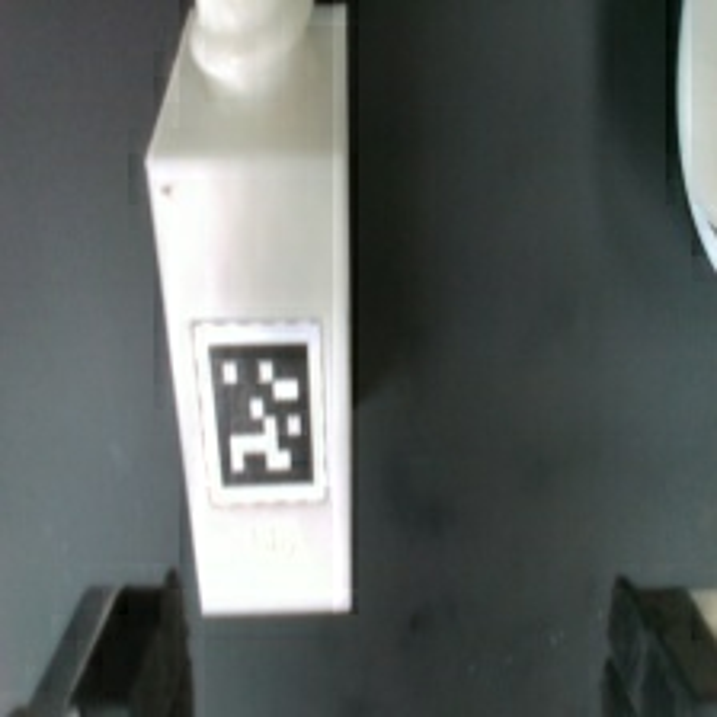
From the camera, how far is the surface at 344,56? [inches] About 4.0 inches
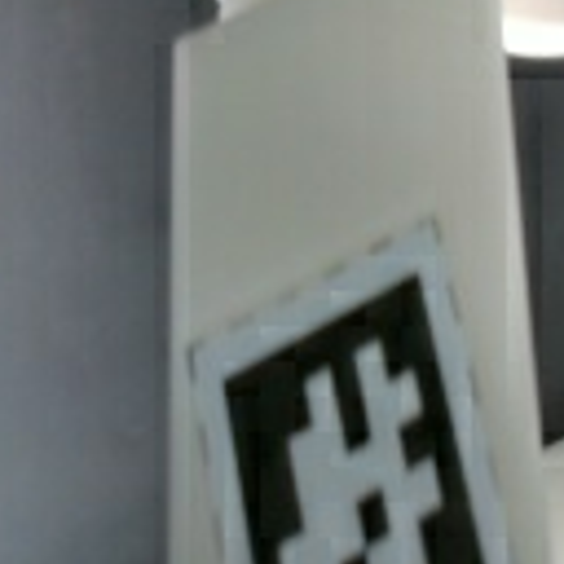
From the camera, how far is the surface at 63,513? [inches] About 8.9 inches
